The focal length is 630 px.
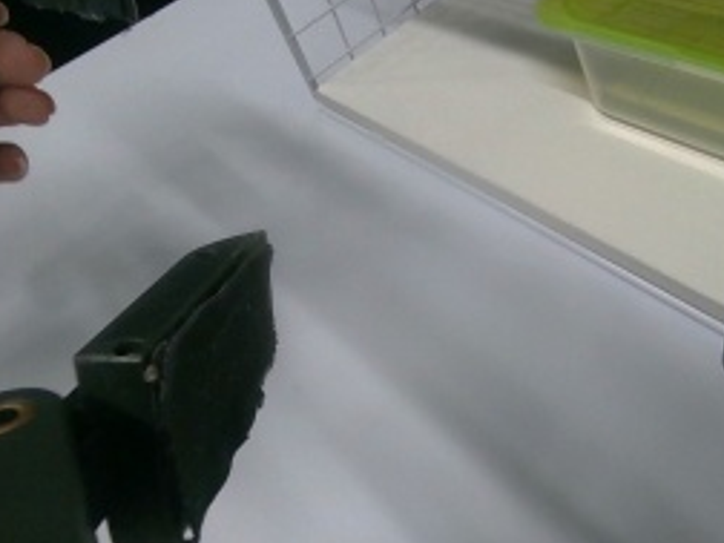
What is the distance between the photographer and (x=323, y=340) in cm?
24.7

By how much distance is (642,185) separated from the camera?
225 millimetres

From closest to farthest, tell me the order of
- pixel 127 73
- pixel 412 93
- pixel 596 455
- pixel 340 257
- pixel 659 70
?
pixel 596 455 → pixel 659 70 → pixel 340 257 → pixel 412 93 → pixel 127 73

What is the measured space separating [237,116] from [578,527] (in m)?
0.28

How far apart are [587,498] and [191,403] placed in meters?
0.15

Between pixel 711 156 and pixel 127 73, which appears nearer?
pixel 711 156

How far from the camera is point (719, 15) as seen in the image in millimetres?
245

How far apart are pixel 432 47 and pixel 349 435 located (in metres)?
0.21

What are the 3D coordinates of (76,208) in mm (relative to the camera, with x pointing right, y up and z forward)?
(-153, 35, 358)

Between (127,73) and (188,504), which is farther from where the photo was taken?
(127,73)

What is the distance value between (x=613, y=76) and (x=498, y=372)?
122 millimetres

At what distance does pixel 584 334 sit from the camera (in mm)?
211

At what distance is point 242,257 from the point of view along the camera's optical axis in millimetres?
81

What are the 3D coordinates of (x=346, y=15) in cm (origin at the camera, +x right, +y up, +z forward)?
(-0.9, 15.9, 38.4)

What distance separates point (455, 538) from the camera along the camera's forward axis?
0.610ft

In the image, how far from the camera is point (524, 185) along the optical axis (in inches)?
9.64

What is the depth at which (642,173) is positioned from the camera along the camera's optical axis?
228 mm

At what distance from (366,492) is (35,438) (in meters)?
0.15

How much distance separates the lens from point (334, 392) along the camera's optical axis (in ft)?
0.76

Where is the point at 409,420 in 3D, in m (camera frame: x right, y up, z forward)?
(0.017, -0.051, 0.214)

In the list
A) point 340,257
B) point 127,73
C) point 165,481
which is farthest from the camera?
point 127,73

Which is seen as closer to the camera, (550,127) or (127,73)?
(550,127)

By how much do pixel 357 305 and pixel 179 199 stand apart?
5.23 inches
